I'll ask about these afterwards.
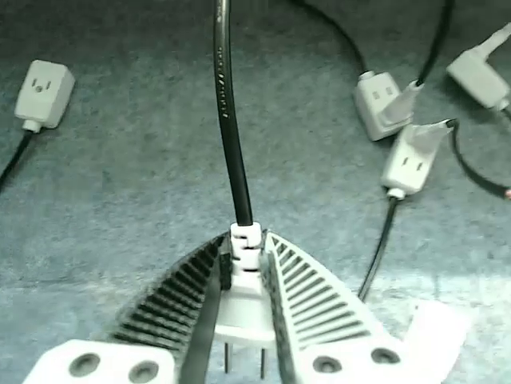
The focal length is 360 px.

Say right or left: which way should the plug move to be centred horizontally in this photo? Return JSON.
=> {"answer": "right"}
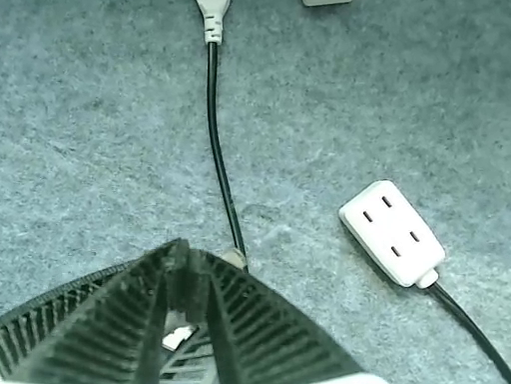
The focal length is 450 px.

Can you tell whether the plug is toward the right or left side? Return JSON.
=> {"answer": "right"}
